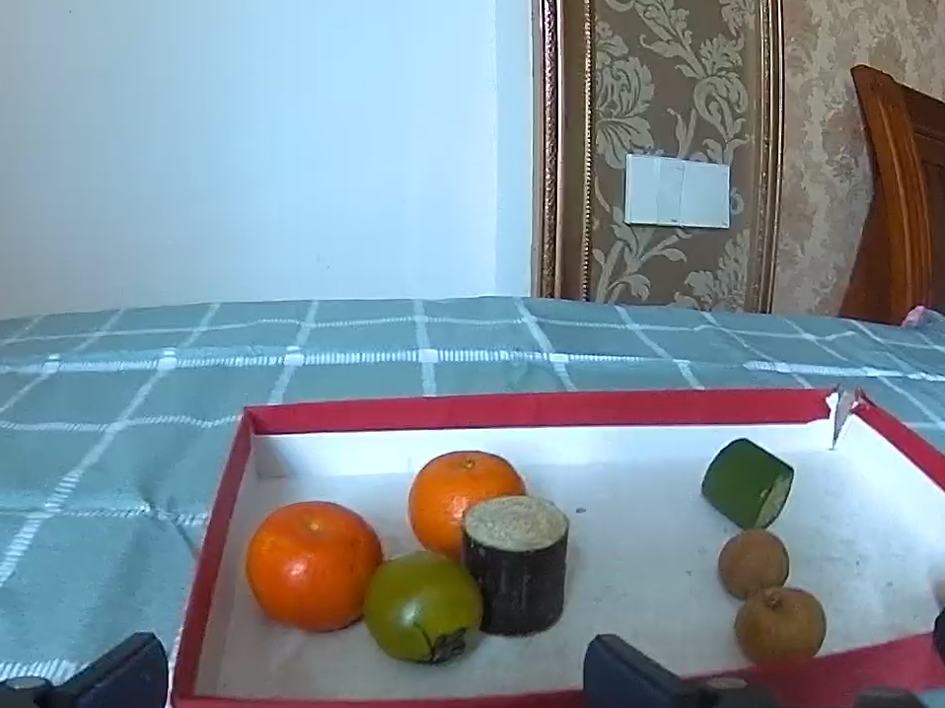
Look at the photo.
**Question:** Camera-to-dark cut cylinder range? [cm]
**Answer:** 22 centimeters.

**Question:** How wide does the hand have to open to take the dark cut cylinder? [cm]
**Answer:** 3 centimeters.

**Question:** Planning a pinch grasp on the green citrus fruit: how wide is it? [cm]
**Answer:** 3 centimeters.

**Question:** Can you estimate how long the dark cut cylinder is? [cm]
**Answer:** 5 centimeters.

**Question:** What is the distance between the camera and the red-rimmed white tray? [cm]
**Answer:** 28 centimeters.

